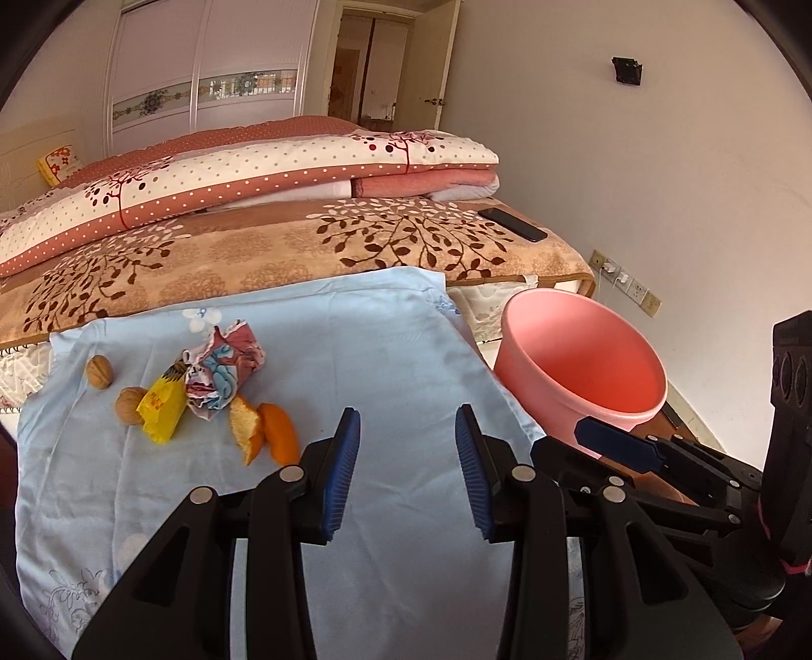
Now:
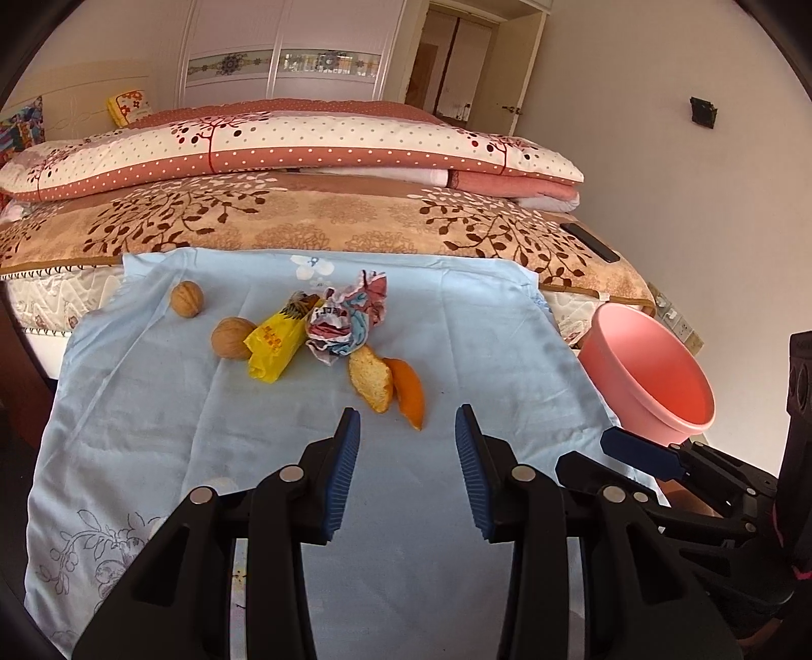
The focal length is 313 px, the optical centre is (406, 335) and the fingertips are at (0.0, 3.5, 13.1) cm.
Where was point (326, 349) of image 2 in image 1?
[203, 405]
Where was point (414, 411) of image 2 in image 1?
[286, 457]
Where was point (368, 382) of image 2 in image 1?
[247, 431]
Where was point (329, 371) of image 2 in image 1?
[212, 425]
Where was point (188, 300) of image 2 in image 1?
[98, 374]
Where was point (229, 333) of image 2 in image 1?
[124, 403]
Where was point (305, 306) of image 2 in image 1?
[184, 366]
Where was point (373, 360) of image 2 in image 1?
[247, 409]
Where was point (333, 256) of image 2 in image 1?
[221, 302]
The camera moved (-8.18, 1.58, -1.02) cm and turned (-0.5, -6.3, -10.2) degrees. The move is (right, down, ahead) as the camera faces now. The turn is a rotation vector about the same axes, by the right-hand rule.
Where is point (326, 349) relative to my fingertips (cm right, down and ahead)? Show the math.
Same point in image 1: (203, 405)
Lens distortion: too large to triangulate
Estimated depth ≈ 22.7 cm
Right of the camera ≈ -6.0 cm
Down from the camera ≈ 1.0 cm
From the fingertips = (right, down, depth) − fingertips = (-6.0, 1.0, 22.7) − (0.0, 3.5, 13.1) = (-6.0, -2.5, 9.6) cm
Would the fingertips close on that exact spot? no
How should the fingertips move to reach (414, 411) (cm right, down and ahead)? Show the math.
Same point in image 1: (286, 457)
Lens distortion: too large to triangulate
Estimated depth ≈ 21.4 cm
Right of the camera ≈ 0.5 cm
Down from the camera ≈ 5.4 cm
From the fingertips = (right, down, depth) − fingertips = (0.5, 5.4, 21.4) − (0.0, 3.5, 13.1) = (0.5, 1.9, 8.3) cm
Would the fingertips close on that exact spot? no
